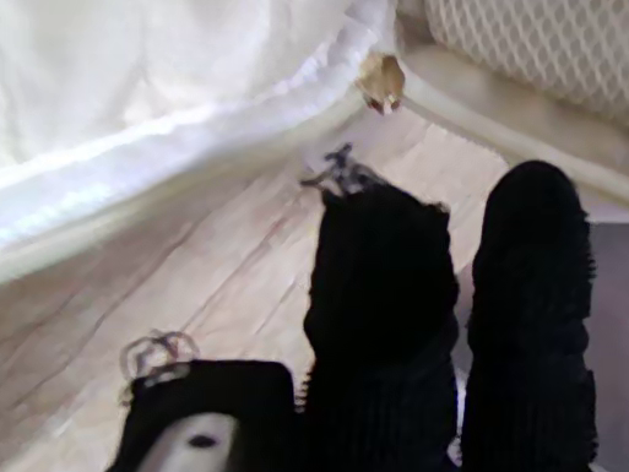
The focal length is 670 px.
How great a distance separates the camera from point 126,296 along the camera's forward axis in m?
0.212

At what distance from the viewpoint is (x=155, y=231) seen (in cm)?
20.3

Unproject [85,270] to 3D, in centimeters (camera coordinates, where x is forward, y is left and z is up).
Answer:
(19.2, 5.7, -1.0)

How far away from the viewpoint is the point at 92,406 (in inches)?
9.19

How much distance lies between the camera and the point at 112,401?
0.240m

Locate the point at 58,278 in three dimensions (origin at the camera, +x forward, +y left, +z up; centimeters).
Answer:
(18.8, 6.2, -1.2)

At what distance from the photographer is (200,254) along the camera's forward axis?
0.745ft

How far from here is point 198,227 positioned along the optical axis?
0.217 m

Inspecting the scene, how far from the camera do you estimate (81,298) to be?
0.651ft

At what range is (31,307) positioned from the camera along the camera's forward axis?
18.7 cm

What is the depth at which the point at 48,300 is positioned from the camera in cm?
19.0
